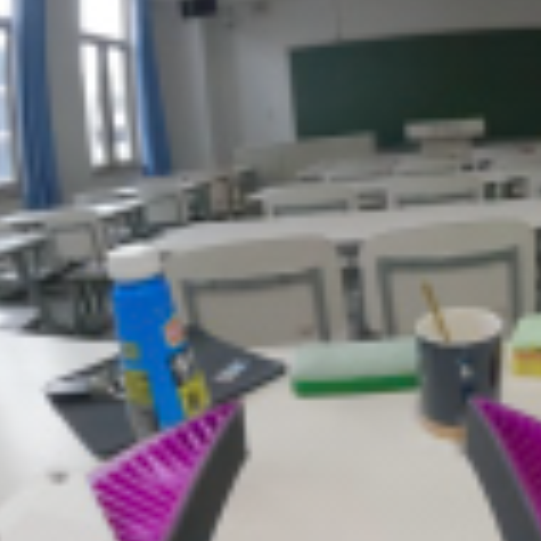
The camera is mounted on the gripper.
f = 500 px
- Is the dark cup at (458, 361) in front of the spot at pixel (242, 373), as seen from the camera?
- yes
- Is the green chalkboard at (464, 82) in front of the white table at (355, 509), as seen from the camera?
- no
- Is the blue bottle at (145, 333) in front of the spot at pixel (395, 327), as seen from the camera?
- yes
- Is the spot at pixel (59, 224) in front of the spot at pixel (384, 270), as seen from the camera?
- no
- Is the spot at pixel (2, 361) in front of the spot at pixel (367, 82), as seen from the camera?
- yes
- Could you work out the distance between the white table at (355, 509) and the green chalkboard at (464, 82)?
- about 6.43 meters
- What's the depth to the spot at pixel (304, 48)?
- about 6.12 meters
